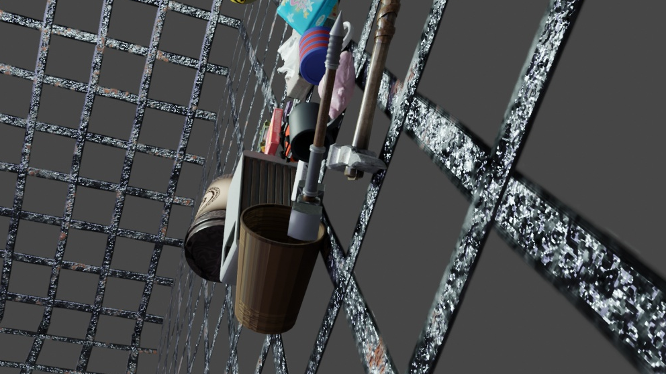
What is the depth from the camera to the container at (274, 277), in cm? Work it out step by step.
Edges: (284, 205), (272, 335)
Real size across the line of sight ≈ 20.5 cm
Size in the image = sqrt((284 - 272)^2 + (335 - 205)^2) = 131 px
Focal length ≈ 620 px
Depth = focal length * real size / size in the image = 620 * 20.5 / 131 = 97.0 cm
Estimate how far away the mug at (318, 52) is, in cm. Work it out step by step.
Edges: (348, 21), (305, 80)
Real size across the line of sight ≈ 12.7 cm
Size in the image = sqrt((348 - 305)^2 + (80 - 21)^2) = 73 px
Depth = focal length * real size / size in the image = 620 * 12.7 / 73 = 107.9 cm
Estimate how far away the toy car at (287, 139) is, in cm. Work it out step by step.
Edges: (288, 118), (294, 161)
Real size across the line of sight ≈ 8.5 cm
Size in the image = sqrt((294 - 288)^2 + (161 - 118)^2) = 43 px
Depth = focal length * real size / size in the image = 620 * 8.5 / 43 = 122.6 cm
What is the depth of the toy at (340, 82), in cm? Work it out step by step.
Edges: (352, 54), (328, 114)
Real size across the line of sight ≈ 10.1 cm
Size in the image = sqrt((352 - 328)^2 + (114 - 54)^2) = 65 px
Depth = focal length * real size / size in the image = 620 * 10.1 / 65 = 96.3 cm
